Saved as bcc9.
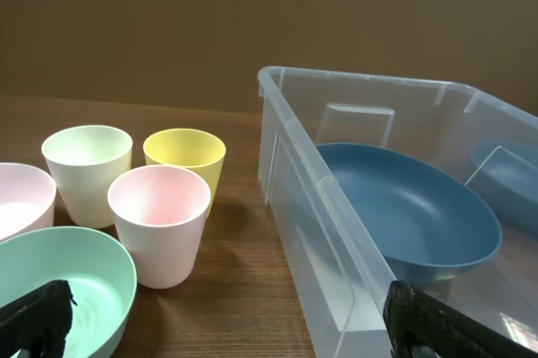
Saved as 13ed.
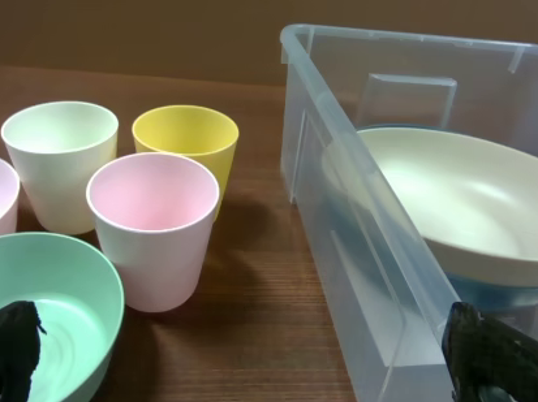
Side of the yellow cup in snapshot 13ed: left.
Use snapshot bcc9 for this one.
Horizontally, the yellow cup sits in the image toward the left.
